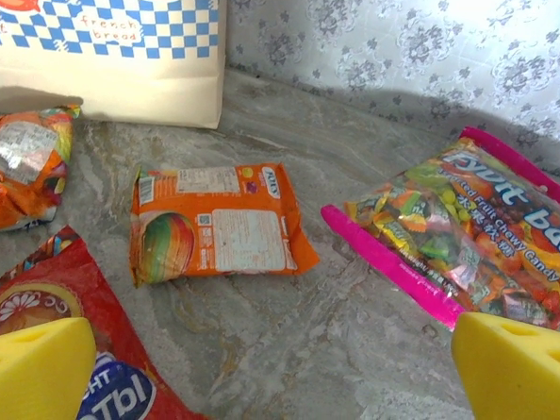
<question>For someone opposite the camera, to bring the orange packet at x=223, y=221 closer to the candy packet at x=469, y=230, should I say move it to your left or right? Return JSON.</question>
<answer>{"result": "left"}</answer>
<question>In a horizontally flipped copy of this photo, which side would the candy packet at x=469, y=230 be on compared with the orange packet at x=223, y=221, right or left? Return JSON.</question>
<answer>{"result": "left"}</answer>
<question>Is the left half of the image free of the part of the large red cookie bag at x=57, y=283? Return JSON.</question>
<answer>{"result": "no"}</answer>
